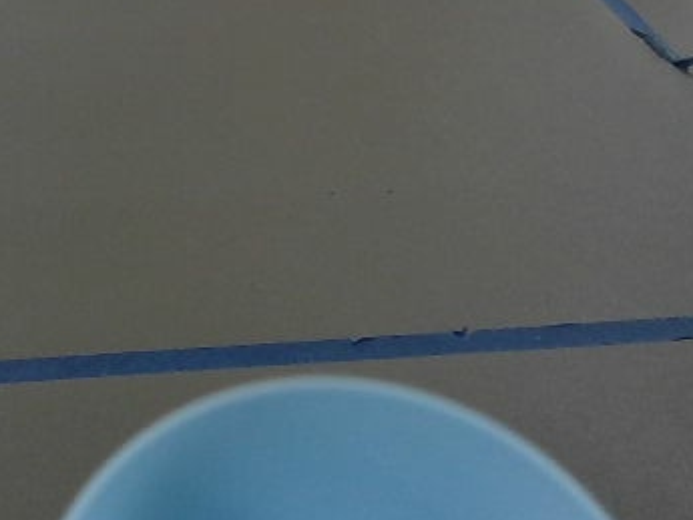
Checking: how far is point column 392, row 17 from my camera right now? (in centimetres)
Roughly 47.3cm

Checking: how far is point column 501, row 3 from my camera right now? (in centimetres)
Roughly 48.7cm

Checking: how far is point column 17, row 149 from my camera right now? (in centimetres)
Roughly 36.6cm

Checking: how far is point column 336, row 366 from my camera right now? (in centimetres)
Roughly 27.5cm

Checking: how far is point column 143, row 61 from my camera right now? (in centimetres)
Roughly 43.0cm

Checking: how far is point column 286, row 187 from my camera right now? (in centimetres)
Roughly 34.8cm

